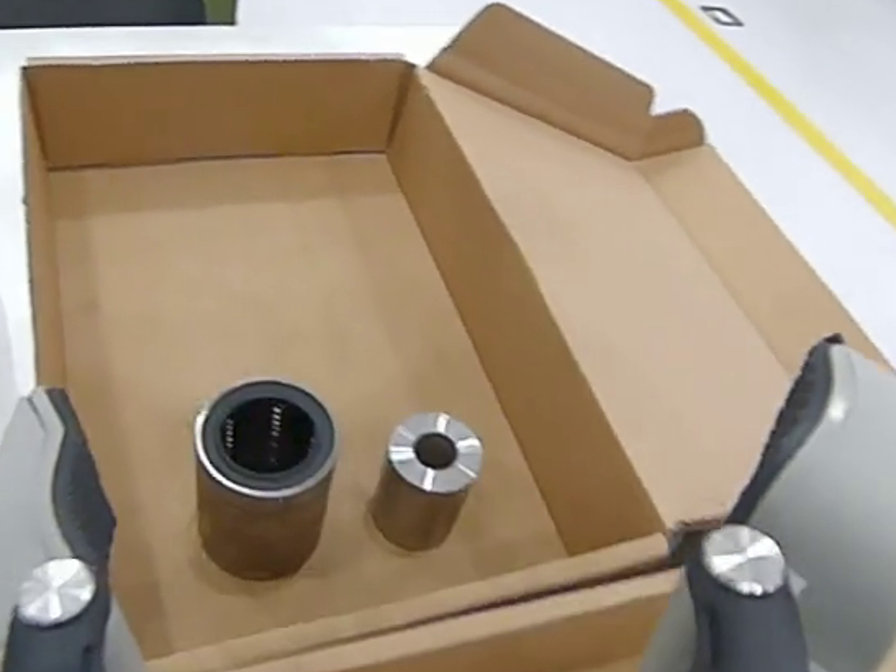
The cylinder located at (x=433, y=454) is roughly 0.035m across.
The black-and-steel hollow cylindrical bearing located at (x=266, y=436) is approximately 0.047m in width.
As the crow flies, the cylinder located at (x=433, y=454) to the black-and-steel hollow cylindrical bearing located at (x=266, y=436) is 0.071m.
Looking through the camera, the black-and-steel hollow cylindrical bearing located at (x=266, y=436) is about 0.303m away.
